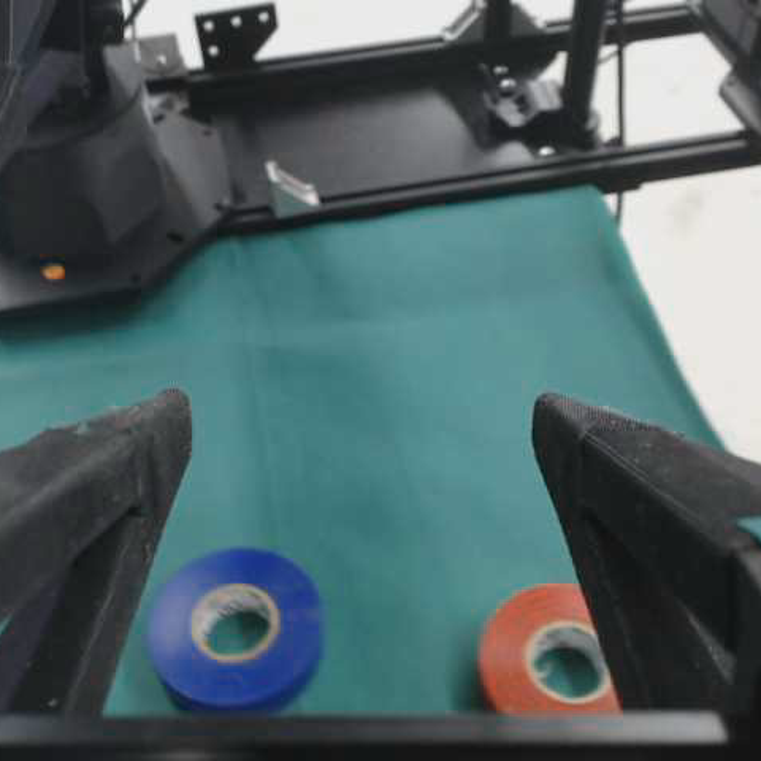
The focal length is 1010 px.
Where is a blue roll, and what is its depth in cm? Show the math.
Pixel: (219, 585)
Endpoints: (149, 630), (321, 630)
Size in pixels = 321 − 149 = 172 px
True size ≈ 7.4 cm
Distance from the camera = focal length × true size ÷ size in pixels = 1010 × 7.4 ÷ 172 = 43.5 cm
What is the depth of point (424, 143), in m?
0.712
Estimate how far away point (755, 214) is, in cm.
190.3
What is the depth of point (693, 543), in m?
0.103
